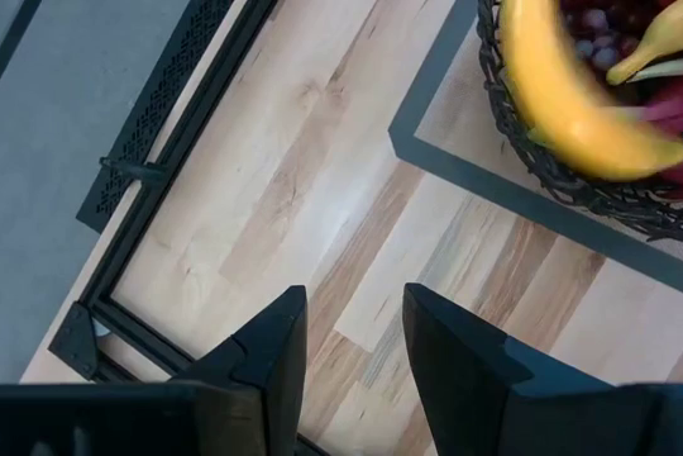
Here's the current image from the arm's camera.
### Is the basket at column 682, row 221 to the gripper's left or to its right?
right

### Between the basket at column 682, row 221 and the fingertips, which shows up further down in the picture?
the fingertips

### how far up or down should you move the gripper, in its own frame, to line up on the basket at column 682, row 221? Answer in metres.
down: 0.031

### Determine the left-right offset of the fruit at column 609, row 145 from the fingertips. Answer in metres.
right: 0.188

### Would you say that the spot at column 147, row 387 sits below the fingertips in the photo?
yes

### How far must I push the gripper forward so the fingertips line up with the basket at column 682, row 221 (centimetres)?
16.6

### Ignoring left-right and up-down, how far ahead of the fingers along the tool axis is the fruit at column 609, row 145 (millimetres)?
183

